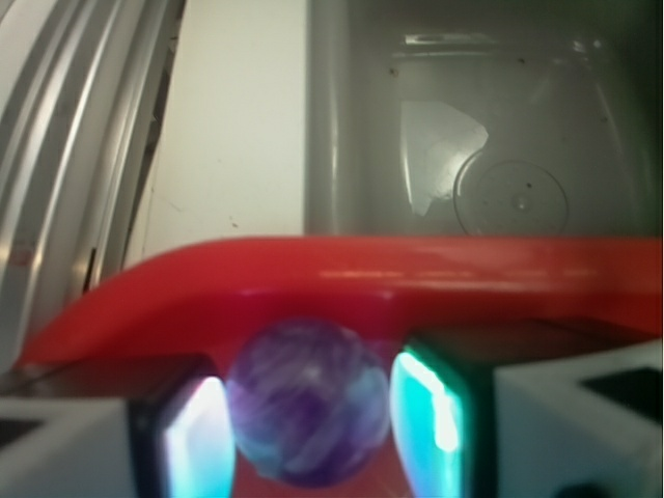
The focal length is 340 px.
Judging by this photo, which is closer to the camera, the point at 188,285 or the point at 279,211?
the point at 188,285

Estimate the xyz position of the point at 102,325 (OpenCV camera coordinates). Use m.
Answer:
(-0.039, 0.013, 0.061)

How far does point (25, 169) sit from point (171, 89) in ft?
0.156

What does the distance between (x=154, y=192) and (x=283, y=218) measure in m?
0.038

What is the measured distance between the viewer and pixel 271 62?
10.6cm

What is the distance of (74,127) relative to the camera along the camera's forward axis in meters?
0.087

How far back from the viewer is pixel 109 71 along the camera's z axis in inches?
3.84

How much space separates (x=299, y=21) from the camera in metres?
0.111

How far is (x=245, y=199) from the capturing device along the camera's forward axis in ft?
0.302

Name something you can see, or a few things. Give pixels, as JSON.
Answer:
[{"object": "ball", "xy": [307, 415]}]

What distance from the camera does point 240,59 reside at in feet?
0.349

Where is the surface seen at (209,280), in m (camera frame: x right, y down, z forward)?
(-0.019, 0.005, 0.062)

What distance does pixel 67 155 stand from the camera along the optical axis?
0.276 feet

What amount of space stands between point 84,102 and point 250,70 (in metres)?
0.049

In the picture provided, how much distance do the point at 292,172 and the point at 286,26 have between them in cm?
5.6

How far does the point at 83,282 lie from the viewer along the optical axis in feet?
0.284

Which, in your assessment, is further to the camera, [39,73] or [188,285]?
[39,73]
